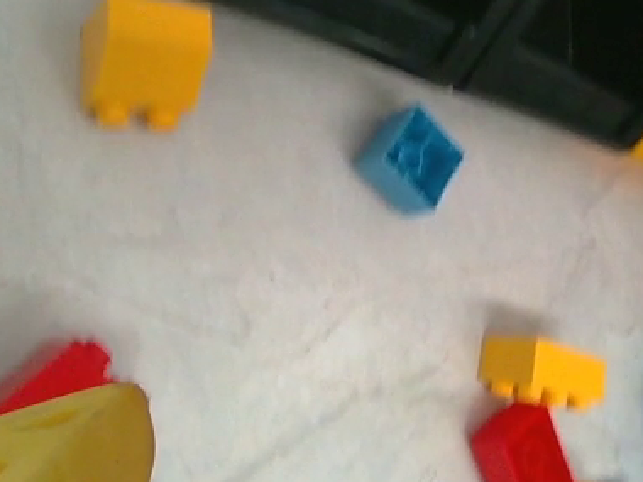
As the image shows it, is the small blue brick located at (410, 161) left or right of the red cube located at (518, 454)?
left
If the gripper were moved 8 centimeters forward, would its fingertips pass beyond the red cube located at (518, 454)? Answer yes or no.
No
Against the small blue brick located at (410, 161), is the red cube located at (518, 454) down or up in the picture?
down
